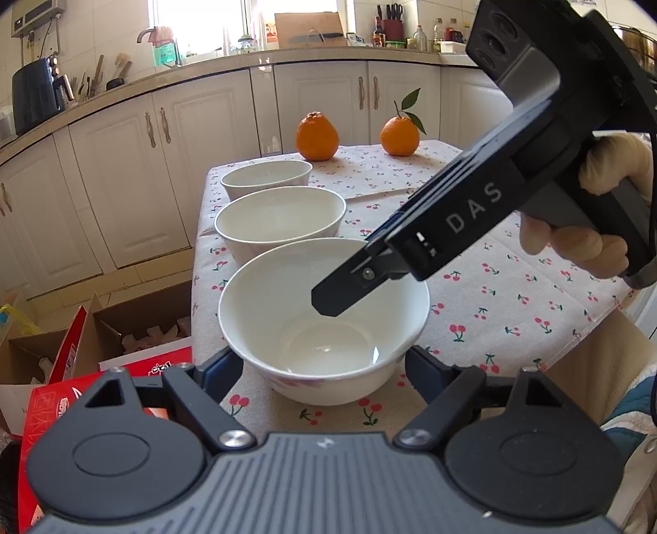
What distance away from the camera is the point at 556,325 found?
189 millimetres

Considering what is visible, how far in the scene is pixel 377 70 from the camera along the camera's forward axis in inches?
41.20

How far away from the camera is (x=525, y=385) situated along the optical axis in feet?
0.241

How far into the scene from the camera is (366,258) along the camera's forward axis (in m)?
0.118

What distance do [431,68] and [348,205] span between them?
1198 millimetres

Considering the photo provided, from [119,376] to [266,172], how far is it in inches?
13.91

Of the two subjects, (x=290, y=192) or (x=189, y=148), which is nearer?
(x=290, y=192)

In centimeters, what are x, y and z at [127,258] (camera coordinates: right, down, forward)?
(-88.7, -7.8, 116.3)

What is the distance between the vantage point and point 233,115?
1006mm

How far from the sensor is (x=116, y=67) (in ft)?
3.282

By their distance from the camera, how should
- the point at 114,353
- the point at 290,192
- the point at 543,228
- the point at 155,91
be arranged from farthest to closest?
the point at 155,91, the point at 114,353, the point at 290,192, the point at 543,228

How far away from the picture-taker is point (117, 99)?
2.523 feet

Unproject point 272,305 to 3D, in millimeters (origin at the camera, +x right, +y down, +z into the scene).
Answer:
(-32, 18, 183)

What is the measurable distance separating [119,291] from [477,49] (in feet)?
5.041

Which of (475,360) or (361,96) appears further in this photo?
(361,96)

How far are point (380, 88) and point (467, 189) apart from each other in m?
1.290

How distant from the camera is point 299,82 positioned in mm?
1006

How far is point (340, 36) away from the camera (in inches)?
49.52

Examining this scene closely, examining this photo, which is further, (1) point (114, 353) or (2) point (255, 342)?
(1) point (114, 353)

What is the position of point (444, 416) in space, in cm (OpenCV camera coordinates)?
(2.9, 3.4, 6.6)

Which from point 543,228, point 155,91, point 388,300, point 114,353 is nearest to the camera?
point 543,228

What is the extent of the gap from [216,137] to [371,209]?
92.9cm

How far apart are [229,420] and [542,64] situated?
0.568ft
